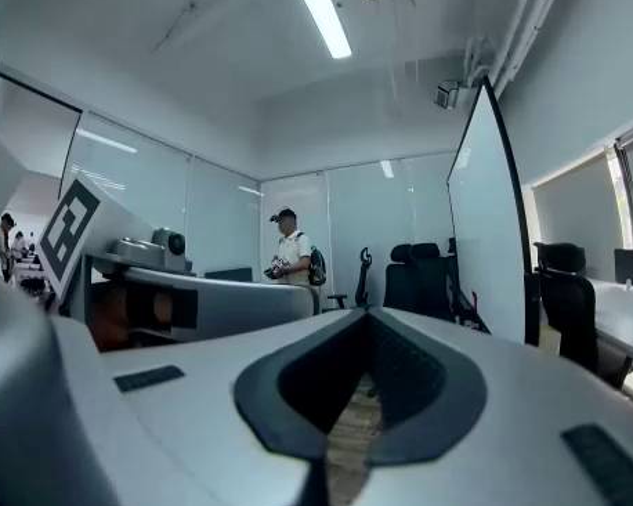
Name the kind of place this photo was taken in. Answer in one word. office
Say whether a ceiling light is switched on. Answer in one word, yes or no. yes
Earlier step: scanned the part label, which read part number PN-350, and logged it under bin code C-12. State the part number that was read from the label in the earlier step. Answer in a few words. PN-350
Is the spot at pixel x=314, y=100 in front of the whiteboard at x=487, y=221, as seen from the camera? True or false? False.
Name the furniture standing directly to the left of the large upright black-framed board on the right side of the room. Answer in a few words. black office chairs
